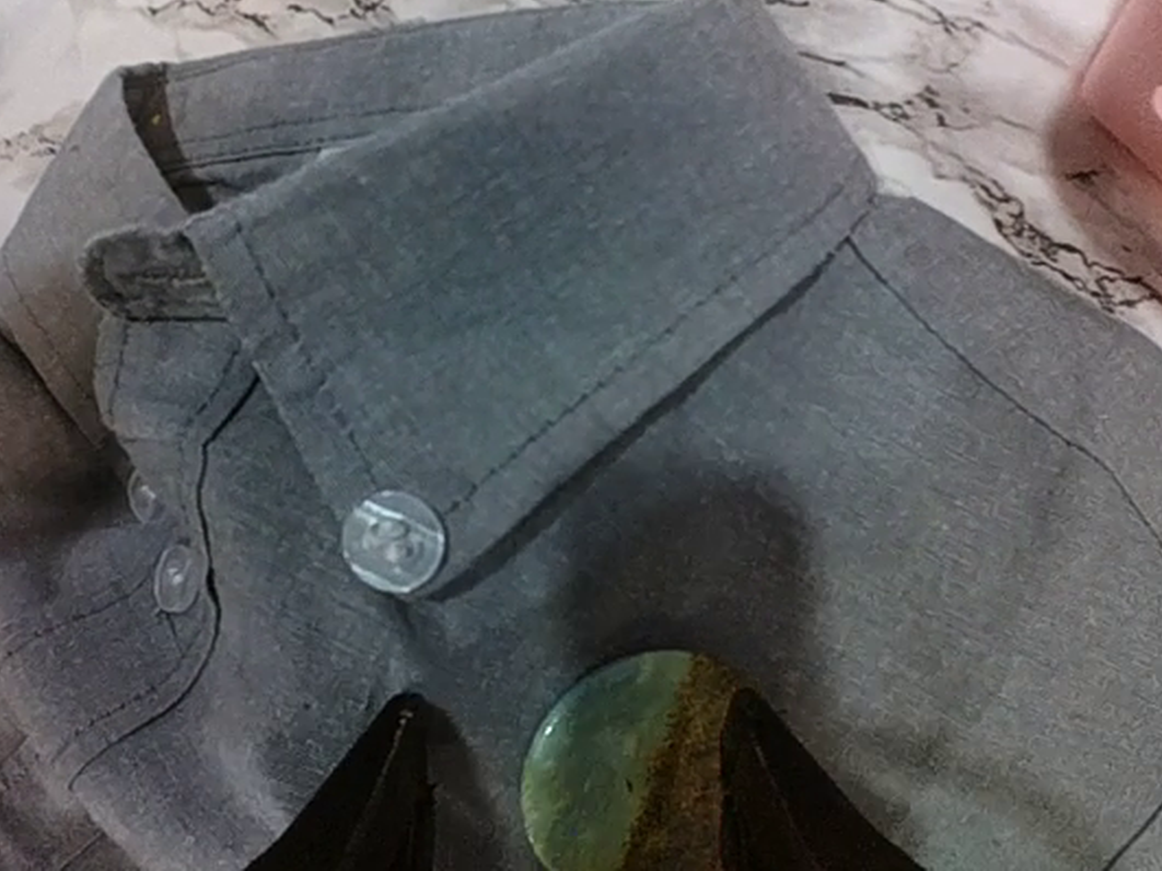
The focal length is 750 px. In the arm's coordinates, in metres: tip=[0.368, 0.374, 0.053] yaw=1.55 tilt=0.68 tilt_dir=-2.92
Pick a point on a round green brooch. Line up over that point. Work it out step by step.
Round green brooch: at (626, 764)
Going straight down, the gripper lands at: (580, 715)
Offset right in the image ≈ 0.006 m
Offset up in the image ≈ -0.009 m
Image right, in the arm's axes = (cos(yaw), sin(yaw)) = (cos(1.55), sin(1.55)) = (0.021, 1.000)
Image up, in the arm's axes = (-sin(yaw), cos(yaw)) = (-1.000, 0.021)
Move = offset right × image right + offset up × image up = 0.006 × (0.021, 1.000) + (-0.009) × (-1.000, 0.021) = (0.009, 0.006) m
Target = tip + move = (0.368, 0.374) + (0.009, 0.006) = (0.377, 0.380) m
Length of the move = √(0.009² + 0.006²) = 0.011 m
Lined up before the move (within 0.02 m)? 0.011 < 0.02, so yes
